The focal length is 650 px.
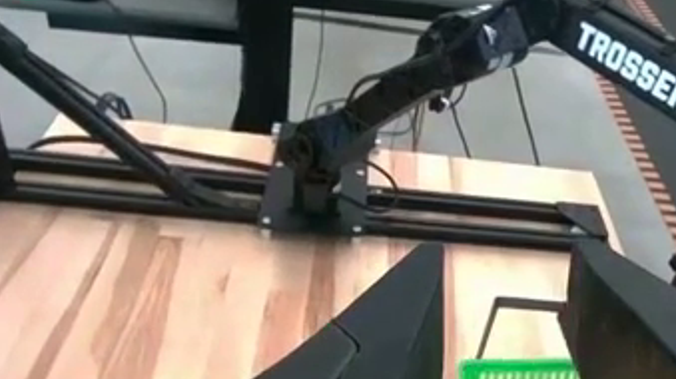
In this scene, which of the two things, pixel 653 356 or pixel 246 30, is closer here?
pixel 653 356

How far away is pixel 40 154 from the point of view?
0.867 meters

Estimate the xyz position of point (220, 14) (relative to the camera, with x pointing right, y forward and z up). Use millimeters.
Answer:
(-188, 1097, 288)

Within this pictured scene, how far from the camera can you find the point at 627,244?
6.587ft

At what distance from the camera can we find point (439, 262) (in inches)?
3.68

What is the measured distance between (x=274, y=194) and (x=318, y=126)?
14.2cm

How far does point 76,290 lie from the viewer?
0.733 meters

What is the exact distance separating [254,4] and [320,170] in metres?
0.437

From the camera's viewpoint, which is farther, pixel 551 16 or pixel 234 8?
pixel 234 8

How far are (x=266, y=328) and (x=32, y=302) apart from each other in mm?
233

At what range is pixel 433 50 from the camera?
53.5 cm

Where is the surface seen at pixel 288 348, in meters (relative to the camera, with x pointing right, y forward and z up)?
(-0.048, 0.693, -0.162)

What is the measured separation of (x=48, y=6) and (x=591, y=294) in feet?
3.717

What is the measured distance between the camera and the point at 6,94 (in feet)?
2.971

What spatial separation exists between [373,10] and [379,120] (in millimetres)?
462

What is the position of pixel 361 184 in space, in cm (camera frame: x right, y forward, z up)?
(3.4, 83.5, 0.7)

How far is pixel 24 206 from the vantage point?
0.823m

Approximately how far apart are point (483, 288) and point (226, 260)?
11.91 inches

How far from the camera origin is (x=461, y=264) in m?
0.797

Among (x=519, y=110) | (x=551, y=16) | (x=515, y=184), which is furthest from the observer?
(x=519, y=110)

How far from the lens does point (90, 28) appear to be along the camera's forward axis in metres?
1.094

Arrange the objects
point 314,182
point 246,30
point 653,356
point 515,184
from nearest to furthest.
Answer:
point 653,356, point 314,182, point 515,184, point 246,30

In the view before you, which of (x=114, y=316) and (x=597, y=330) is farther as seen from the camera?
(x=114, y=316)
